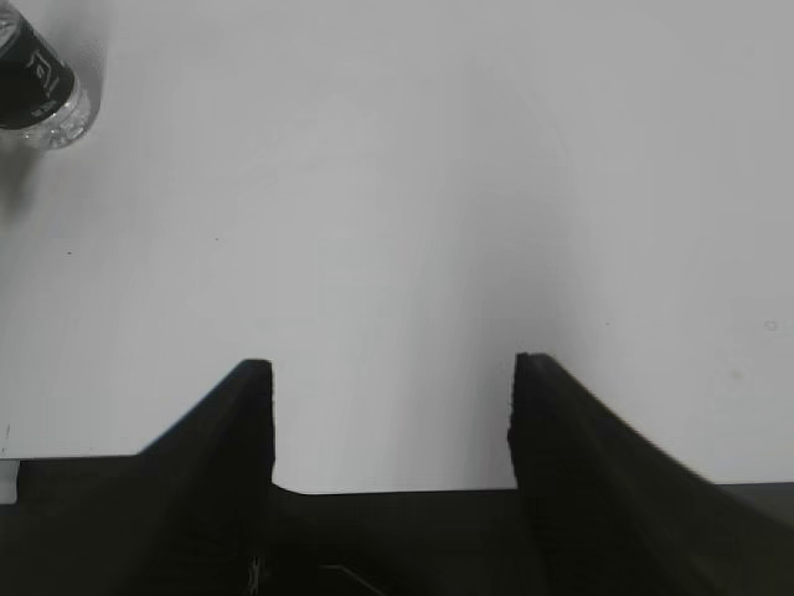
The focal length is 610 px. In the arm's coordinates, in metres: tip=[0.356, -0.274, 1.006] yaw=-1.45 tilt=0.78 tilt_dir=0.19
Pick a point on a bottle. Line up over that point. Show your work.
Bottle: at (45, 106)
Spot straight below the gripper: (416, 466)
Offset right in the picture ≈ -0.237 m
Offset up in the picture ≈ 0.228 m
Picture right, in the arm's axes = (cos(yaw), sin(yaw)) = (cos(-1.45), sin(-1.45)) = (0.121, -0.993)
Picture up, in the arm's axes = (-sin(yaw), cos(yaw)) = (0.993, 0.121)
Move = offset right * picture right + offset up * picture up = -0.237 * (0.121, -0.993) + 0.228 * (0.993, 0.121) = (0.198, 0.263) m
New position = tip + move = (0.356, -0.274) + (0.198, 0.263) = (0.554, -0.011) m
Distance to move = sqrt(0.198^2 + 0.263^2) = 0.329 m
Lined up to begin with (within 0.02 m)? 0.329 >= 0.02, so no
